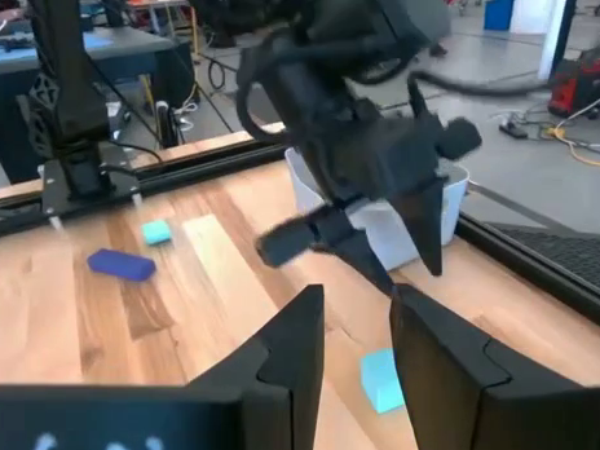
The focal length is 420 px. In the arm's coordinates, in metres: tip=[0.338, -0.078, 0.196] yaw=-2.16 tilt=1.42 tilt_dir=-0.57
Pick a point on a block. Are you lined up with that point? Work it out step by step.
Block: pixel (379, 373)
Where the gripper would land, going straight down: below the image
Offset right in the image ≈ 0.015 m
Offset up in the image ≈ 0.124 m
Image right, in the arm's axes = (cos(yaw), sin(yaw)) = (cos(-2.16), sin(-2.16)) = (-0.556, -0.831)
Image up, in the arm's axes = (-sin(yaw), cos(yaw)) = (0.831, -0.556)
Move = offset right × image right + offset up × image up = 0.015 × (-0.556, -0.831) + 0.124 × (0.831, -0.556) = (0.095, -0.081) m
Goal = tip + move = (0.338, -0.078) + (0.095, -0.081) = (0.433, -0.159) m
Distance to move = √(0.095² + (-0.081)²) = 0.125 m
Lined up (within 0.02 m)? 0.125 ≥ 0.02, so no
